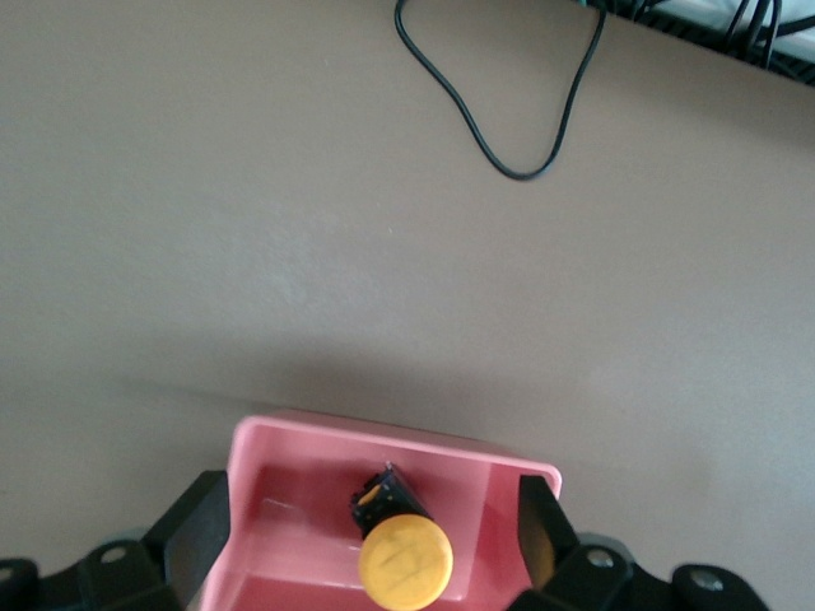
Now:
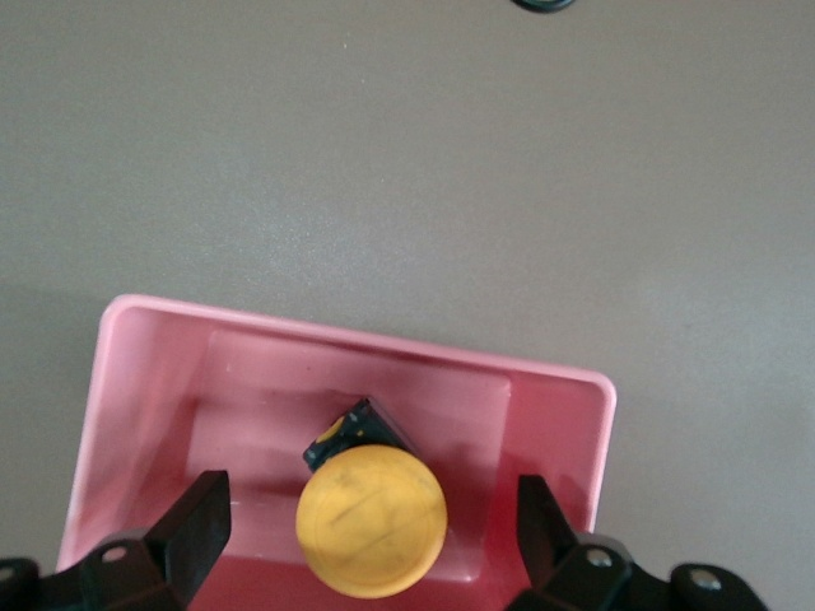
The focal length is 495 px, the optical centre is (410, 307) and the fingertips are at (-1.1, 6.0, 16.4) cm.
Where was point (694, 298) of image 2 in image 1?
[628, 388]
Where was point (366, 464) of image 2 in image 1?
[404, 527]
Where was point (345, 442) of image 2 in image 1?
[380, 504]
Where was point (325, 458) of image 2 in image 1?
[370, 519]
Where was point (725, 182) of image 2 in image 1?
[652, 303]
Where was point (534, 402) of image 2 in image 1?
[508, 476]
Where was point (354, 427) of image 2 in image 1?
[386, 493]
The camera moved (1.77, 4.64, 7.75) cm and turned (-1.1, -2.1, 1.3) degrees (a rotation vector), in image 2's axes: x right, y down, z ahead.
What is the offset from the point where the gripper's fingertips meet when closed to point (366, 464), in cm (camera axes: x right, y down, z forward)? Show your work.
Same point in image 1: (404, 527)
Lens distortion: small
Corrected for the turn = (404, 527) rotated by (1.1, 2.1, -1.3) degrees = (427, 516)
Parallax in x = 427 - 366 = 61 px
Pixels from centre = 427 - 410 = 17 px
Depth = (focal length × move right - pixels from centre × move ahead) / parallax = (495 × 1.77 - 17 × 7.75) / 61 = (876.15 - 131.75) / 61 = 744.4 / 61 = 12.2 cm
Right of the camera = (x - centre x) × depth / focal length = (366 - 410) × 12.2 / 495 = -1.1 cm
Down from the camera = (y - centre y) × depth / focal length = (464 - 307) × 12.2 / 495 = 3.9 cm
Offset = (right, down, depth) - fingertips = (-1.1, 3.9, 12.2) - (-1.1, 6.0, 16.4) = (0.0, -2.1, -4.2) cm
Between the fingers? no
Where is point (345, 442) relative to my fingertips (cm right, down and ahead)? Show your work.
Same point in image 1: (380, 504)
Lens distortion: small
Corrected for the turn = (380, 504) rotated by (1.1, 2.1, -1.3) degrees = (403, 493)
Parallax in x = 403 - 345 = 58 px
Pixels from centre = 403 - 410 = -7 px
Depth = (focal length × move right - pixels from centre × move ahead) / parallax = (495 × 1.77 - (-7) × 7.75) / 58 = (876.15 - (-54.25)) / 58 = 930.4 / 58 = 16.0 cm
Right of the camera = (x - centre x) × depth / focal length = (345 - 410) × 16.0 / 495 = -2.1 cm
Down from the camera = (y - centre y) × depth / focal length = (442 - 307) × 16.0 / 495 = 4.4 cm
Offset = (right, down, depth) - fingertips = (-2.1, 4.4, 16.0) - (-1.1, 6.0, 16.4) = (-1.0, -1.6, -0.4) cm
Between the fingers? maybe
